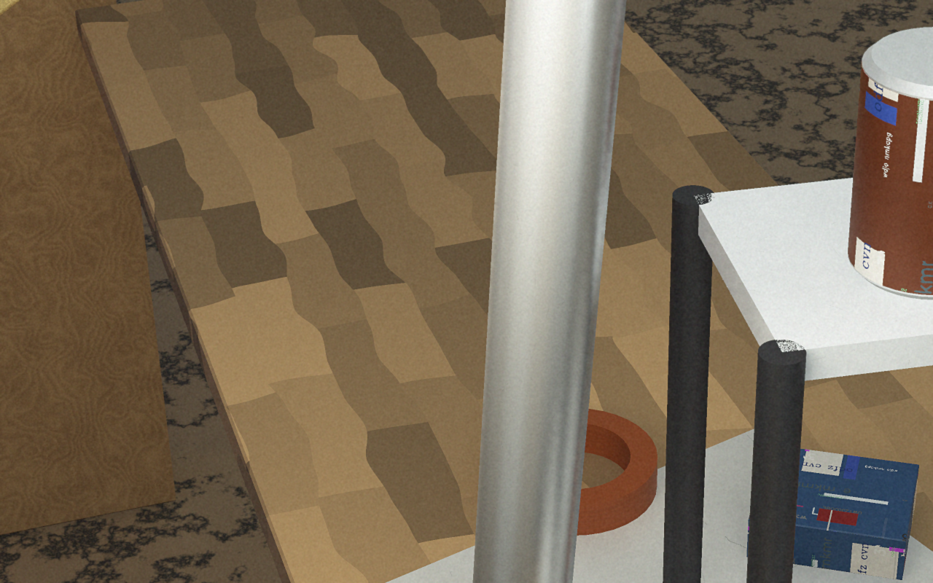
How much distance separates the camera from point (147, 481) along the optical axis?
2.542 m

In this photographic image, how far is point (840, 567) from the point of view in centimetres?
134.4

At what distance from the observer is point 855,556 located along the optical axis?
4.384ft

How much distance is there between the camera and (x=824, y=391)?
4.988 ft

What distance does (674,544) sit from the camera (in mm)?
1208

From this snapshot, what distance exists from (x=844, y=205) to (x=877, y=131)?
114mm

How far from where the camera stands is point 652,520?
1.396 meters

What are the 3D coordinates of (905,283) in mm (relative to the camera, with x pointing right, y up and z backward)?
(205, 4, -1003)

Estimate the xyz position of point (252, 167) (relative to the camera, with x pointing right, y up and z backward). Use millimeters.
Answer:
(-183, 106, -1839)

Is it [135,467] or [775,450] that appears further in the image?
[135,467]

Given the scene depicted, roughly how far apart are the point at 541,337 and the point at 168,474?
169.3 cm

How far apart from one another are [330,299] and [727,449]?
352 mm

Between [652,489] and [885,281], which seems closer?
[885,281]

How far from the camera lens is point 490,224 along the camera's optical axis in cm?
174.2

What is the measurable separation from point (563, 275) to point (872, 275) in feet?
0.635

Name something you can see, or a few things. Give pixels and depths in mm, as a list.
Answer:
- box (853, 513): 1345 mm

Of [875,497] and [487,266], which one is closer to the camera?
[875,497]

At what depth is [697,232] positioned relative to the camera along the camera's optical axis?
3.617 feet
